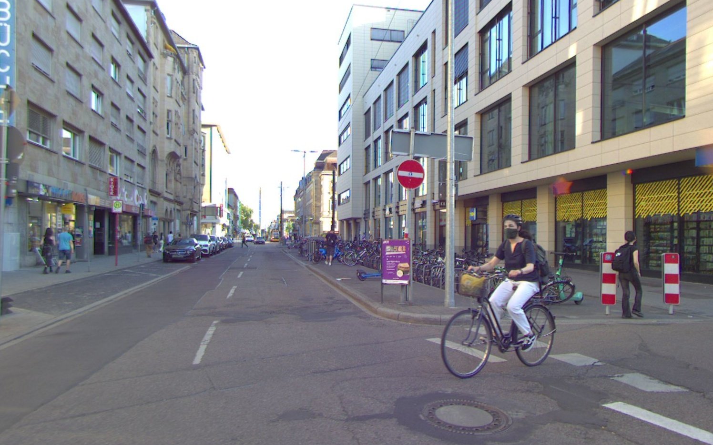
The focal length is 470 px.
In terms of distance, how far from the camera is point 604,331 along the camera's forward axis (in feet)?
25.2

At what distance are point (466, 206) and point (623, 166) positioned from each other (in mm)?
14640

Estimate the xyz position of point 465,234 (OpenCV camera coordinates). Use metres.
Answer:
(7.33, 0.80, 31.63)

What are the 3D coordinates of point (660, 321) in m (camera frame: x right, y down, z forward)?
(5.78, 1.82, 9.02)

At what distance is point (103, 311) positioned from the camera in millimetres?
9622

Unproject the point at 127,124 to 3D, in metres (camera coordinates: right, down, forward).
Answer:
(-17.33, -7.06, 35.19)

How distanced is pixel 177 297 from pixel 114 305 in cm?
145

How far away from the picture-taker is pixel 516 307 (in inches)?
204

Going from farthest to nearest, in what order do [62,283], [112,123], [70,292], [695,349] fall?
[112,123] → [62,283] → [70,292] → [695,349]

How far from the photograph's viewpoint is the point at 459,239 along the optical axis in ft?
103

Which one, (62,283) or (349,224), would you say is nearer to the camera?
(62,283)

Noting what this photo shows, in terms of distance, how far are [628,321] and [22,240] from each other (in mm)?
21930

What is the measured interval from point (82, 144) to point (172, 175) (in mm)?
28030

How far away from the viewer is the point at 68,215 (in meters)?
24.1

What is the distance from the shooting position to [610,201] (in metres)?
17.8

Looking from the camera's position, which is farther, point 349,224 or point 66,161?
point 349,224

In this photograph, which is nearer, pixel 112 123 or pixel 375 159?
pixel 112 123

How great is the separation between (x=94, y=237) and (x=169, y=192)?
20.0 m

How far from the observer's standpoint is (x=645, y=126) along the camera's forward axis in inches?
575

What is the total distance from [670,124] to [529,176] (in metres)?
7.21

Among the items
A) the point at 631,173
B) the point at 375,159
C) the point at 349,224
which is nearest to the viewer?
the point at 631,173

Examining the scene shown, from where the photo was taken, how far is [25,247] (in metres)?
19.9

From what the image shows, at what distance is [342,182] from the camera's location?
6798 cm
